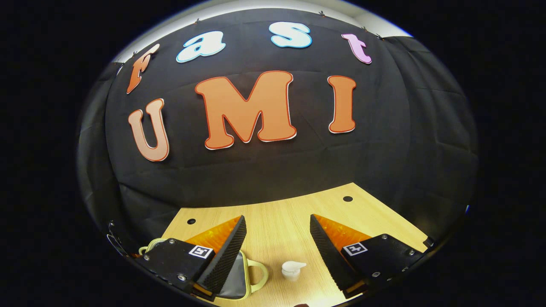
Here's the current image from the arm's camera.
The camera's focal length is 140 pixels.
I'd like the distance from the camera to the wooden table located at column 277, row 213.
Approx. 60.1 cm.
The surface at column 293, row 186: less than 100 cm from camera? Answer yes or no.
Yes.
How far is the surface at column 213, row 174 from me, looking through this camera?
Approx. 54.3 cm.
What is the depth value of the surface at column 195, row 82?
Approx. 37.0 cm.
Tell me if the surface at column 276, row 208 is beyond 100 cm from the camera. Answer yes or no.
No.
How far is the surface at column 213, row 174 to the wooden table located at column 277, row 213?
Approx. 35.8 cm.
